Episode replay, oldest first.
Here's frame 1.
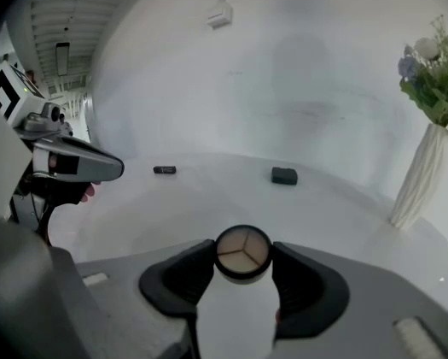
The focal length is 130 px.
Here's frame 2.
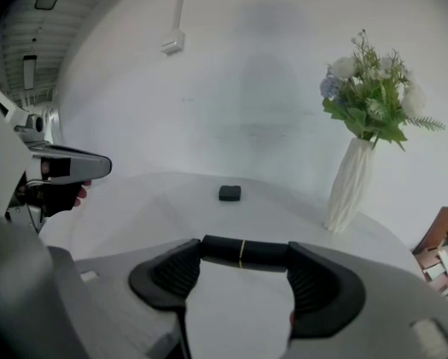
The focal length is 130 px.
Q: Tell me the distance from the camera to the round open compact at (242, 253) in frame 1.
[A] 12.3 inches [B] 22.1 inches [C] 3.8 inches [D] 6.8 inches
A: [C] 3.8 inches
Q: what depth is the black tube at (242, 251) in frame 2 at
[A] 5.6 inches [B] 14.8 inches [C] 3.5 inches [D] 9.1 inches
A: [C] 3.5 inches
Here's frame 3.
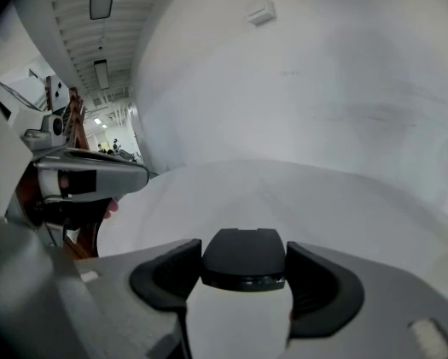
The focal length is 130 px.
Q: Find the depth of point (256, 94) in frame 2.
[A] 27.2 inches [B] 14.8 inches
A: [B] 14.8 inches
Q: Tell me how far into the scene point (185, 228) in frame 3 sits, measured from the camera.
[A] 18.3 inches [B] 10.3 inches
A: [B] 10.3 inches
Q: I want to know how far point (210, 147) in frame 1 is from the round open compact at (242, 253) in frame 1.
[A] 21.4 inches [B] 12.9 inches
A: [A] 21.4 inches
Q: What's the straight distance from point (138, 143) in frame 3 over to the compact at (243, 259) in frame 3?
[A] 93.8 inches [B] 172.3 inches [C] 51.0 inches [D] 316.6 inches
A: [B] 172.3 inches
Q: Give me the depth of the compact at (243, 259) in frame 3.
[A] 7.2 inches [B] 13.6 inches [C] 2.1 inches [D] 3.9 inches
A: [D] 3.9 inches
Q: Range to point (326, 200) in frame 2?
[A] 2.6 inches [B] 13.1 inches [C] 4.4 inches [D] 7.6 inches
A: [B] 13.1 inches
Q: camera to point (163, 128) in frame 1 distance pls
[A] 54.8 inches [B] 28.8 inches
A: [B] 28.8 inches
